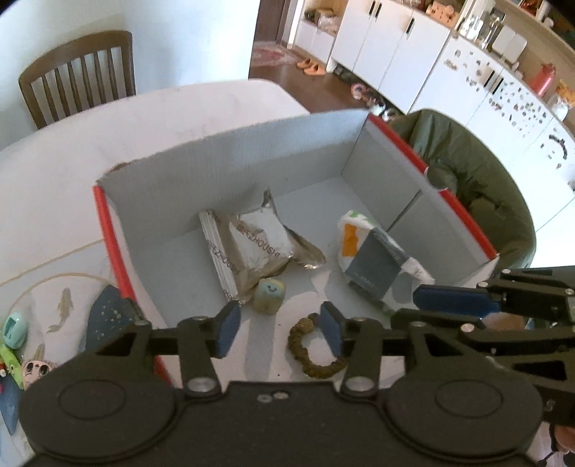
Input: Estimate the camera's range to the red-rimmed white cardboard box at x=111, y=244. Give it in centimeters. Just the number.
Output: 13.6
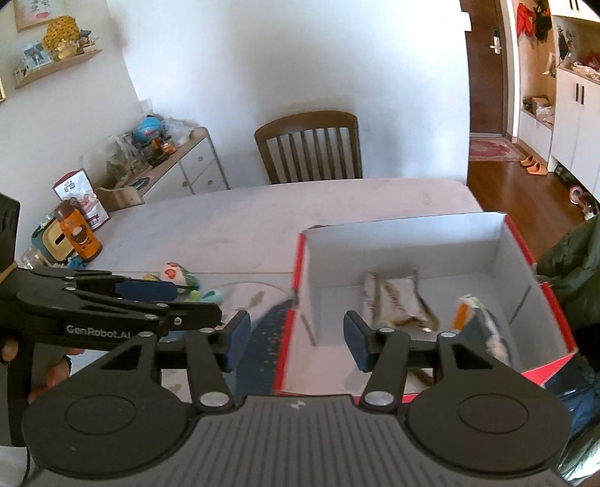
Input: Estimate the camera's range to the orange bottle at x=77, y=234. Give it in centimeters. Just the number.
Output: 61.5
